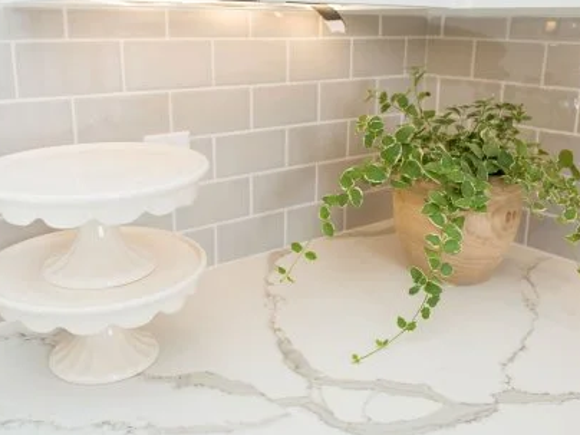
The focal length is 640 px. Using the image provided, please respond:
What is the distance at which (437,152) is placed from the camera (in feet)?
3.09

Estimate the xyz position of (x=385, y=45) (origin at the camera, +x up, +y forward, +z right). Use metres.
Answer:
(0.34, 1.26, 0.19)

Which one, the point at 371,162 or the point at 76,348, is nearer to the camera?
the point at 76,348

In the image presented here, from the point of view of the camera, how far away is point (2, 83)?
836 mm

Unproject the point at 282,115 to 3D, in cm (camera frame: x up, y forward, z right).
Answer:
(18, 113, -1)

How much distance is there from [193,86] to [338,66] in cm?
31

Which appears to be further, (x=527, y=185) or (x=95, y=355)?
(x=527, y=185)

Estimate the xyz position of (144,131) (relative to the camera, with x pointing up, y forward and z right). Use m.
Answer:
(0.13, 0.98, -0.22)

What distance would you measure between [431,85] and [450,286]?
0.49 m

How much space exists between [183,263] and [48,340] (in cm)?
23

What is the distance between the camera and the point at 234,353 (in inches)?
33.3

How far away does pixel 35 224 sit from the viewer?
92cm

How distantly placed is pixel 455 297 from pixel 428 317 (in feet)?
0.46

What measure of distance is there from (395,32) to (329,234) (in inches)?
20.7

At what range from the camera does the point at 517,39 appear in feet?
3.85

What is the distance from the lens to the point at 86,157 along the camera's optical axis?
86 centimetres

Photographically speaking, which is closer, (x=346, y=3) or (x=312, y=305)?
(x=346, y=3)

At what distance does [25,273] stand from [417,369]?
0.50 metres

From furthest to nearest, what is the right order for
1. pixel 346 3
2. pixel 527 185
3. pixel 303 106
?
pixel 303 106 > pixel 527 185 > pixel 346 3

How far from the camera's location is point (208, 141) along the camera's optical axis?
1.05 metres

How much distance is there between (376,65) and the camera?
4.11 ft

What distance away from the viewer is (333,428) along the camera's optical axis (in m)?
0.70

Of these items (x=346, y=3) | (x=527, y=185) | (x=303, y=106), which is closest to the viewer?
(x=346, y=3)
